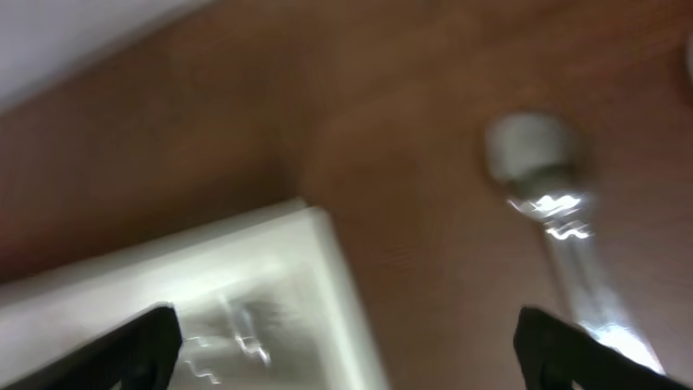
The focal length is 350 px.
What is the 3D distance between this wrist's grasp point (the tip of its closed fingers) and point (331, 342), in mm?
146

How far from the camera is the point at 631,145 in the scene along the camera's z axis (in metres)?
0.192

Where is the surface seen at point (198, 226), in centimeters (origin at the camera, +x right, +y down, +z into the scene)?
(-9.9, 2.3, 24.1)

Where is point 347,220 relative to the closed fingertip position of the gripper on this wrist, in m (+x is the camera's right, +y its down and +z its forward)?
(0.003, -0.018, 0.128)

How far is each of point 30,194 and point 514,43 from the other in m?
0.355

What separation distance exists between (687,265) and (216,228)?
27.7 centimetres

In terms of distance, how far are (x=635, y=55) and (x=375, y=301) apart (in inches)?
7.99

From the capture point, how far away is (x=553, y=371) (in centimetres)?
7.8

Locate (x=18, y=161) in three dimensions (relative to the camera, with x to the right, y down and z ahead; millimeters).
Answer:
(-248, -24, 266)

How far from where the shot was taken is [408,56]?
21.4 cm

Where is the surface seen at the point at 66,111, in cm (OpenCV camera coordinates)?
(-20.5, -6.1, 25.7)

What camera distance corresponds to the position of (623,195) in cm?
19.3

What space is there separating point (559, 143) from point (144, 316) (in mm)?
213

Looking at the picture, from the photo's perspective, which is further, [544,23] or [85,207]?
[85,207]

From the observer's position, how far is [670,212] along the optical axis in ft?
0.622

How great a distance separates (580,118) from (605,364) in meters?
0.175

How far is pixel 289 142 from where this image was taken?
22.8 cm

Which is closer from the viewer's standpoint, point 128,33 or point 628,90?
point 628,90

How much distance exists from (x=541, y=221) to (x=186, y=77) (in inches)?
9.63

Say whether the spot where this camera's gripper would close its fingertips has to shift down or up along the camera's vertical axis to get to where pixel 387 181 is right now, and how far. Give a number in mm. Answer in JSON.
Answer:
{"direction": "up", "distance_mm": 42}

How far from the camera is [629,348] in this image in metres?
0.196

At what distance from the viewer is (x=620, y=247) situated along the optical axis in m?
0.195

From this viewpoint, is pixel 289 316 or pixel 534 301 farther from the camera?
pixel 289 316

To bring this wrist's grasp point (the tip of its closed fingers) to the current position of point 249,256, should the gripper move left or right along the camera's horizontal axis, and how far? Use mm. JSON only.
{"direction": "left", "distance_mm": 61}

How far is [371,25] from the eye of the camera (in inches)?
8.56
